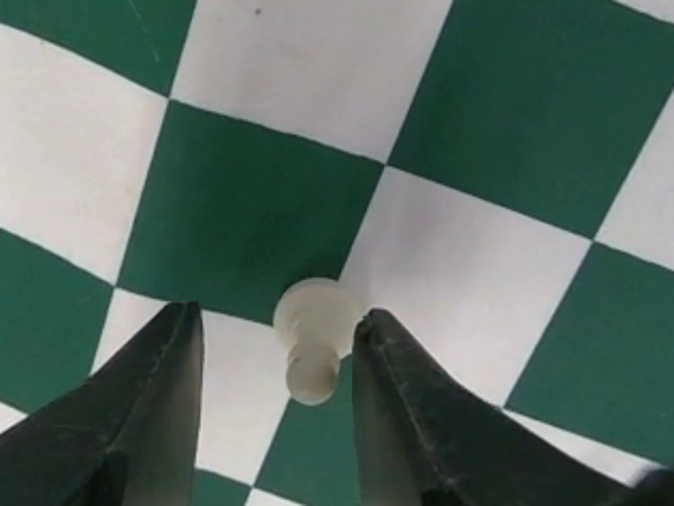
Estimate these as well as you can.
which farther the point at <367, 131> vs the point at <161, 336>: the point at <367, 131>
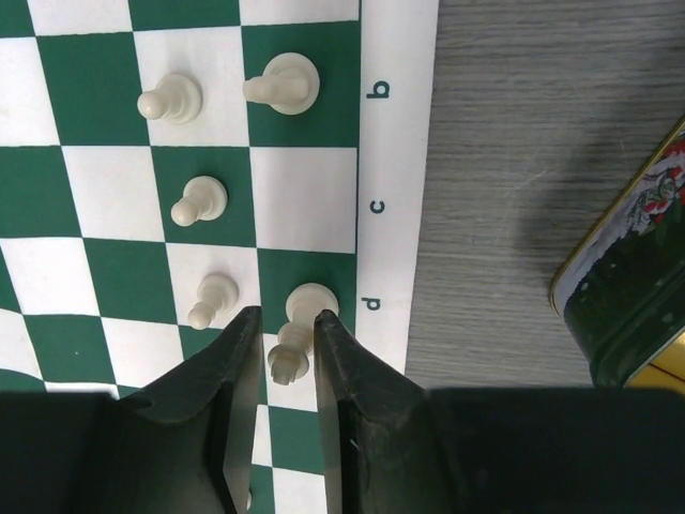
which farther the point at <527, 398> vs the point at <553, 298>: the point at <553, 298>
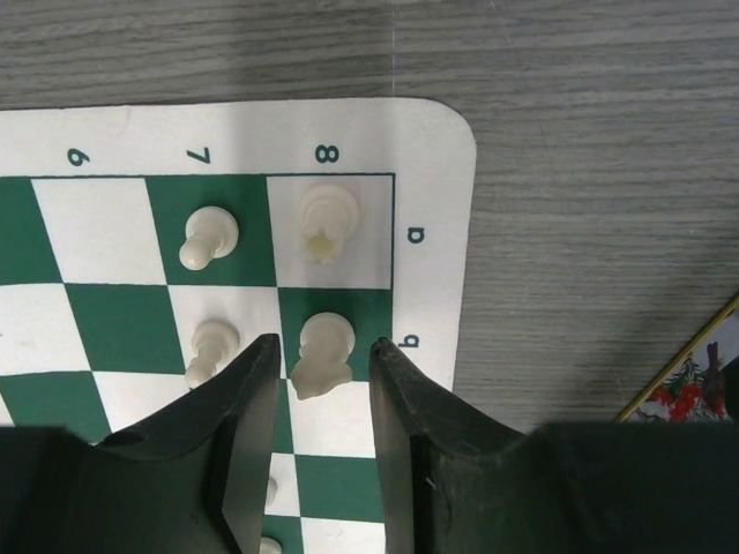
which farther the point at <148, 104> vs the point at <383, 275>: the point at <383, 275>
